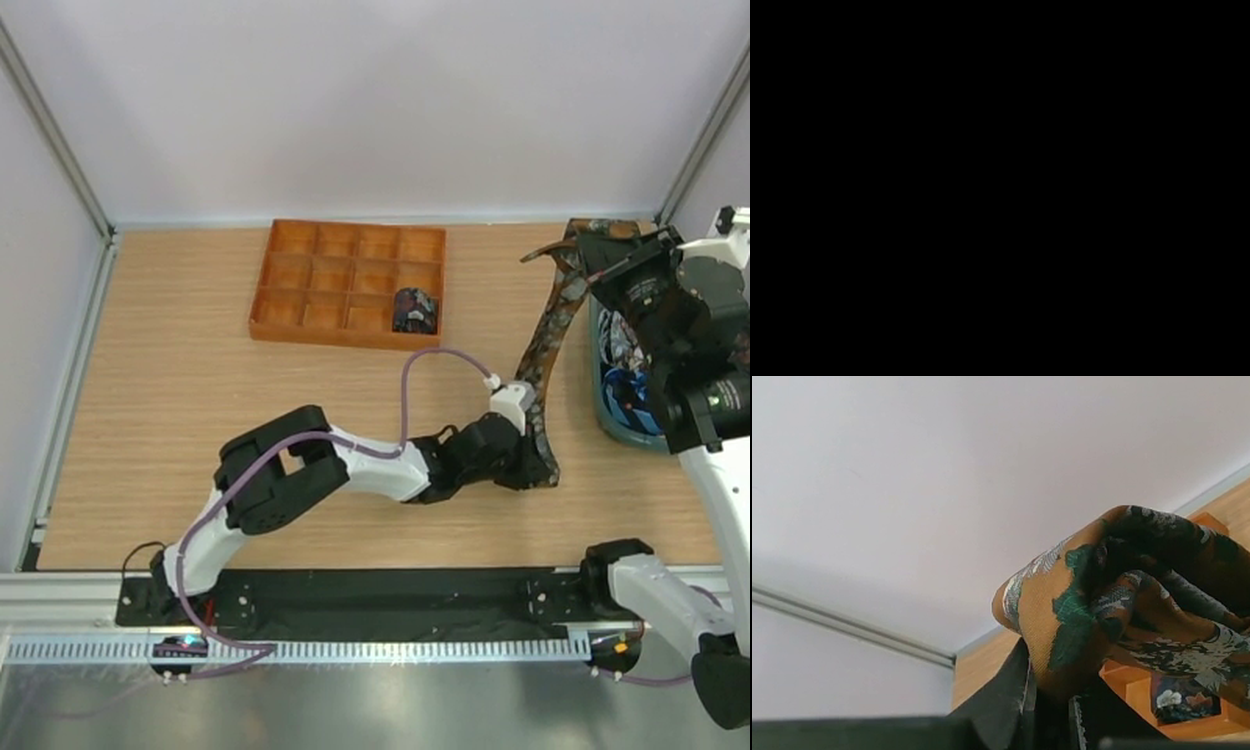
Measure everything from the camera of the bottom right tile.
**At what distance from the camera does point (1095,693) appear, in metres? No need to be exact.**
0.10 metres

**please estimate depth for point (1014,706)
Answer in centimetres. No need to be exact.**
9 centimetres

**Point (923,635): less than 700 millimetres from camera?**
no

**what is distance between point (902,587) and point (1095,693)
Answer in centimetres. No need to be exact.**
85 centimetres

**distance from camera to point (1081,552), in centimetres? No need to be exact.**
10 centimetres

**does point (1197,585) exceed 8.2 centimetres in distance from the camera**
yes

